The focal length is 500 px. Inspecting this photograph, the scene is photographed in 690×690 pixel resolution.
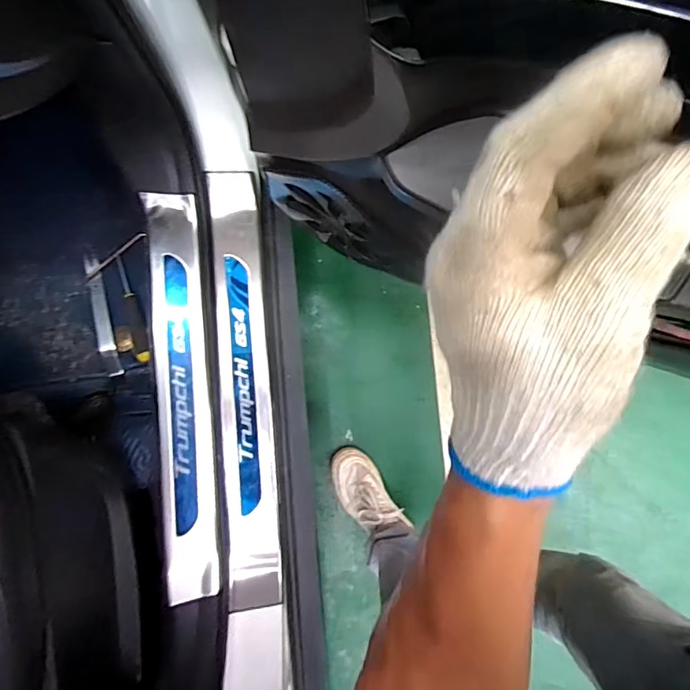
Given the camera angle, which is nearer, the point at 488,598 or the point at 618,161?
the point at 618,161

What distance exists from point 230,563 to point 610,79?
723mm

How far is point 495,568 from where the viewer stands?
215 mm

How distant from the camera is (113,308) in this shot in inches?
30.44

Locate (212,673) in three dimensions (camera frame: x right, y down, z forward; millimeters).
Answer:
(-162, 398, 631)

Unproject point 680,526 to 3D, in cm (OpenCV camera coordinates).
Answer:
(77.5, 41.8, 121.0)

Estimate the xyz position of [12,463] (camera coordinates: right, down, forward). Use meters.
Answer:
(-0.320, 0.113, 0.477)

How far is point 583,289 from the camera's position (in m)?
0.16

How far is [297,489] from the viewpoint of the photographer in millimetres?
843

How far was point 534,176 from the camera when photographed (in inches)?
6.20

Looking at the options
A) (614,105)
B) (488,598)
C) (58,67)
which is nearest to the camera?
(614,105)

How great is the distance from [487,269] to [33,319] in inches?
31.05

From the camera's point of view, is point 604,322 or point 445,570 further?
point 445,570

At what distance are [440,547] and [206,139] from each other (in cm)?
65.0

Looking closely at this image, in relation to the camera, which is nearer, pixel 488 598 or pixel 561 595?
pixel 488 598

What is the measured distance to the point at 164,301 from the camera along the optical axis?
27.16 inches

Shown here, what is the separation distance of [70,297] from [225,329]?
0.828 feet

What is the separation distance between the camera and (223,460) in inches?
28.24

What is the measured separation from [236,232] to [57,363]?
34.7cm

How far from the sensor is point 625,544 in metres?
1.20

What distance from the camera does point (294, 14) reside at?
0.28 m

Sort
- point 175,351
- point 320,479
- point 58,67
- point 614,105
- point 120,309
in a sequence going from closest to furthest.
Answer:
1. point 614,105
2. point 58,67
3. point 175,351
4. point 120,309
5. point 320,479

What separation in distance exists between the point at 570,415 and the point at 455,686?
14.8cm
